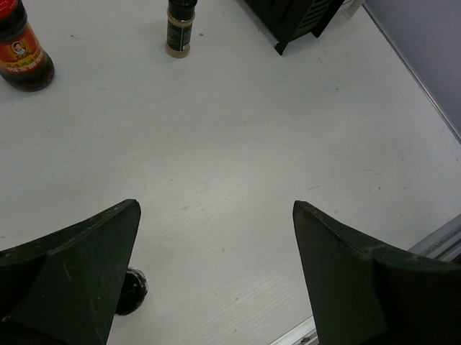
**Question:** from the fingertips, is the tiny spice shaker at column 176, row 41 under 78 centimetres away
Answer in JSON.
**Answer:** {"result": true}

**Question:** Please estimate how far the black rack at column 290, row 19 lies ahead of the gripper tips along its pointing axis. [cm] Answer in JSON.
**Answer:** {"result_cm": 41.2}

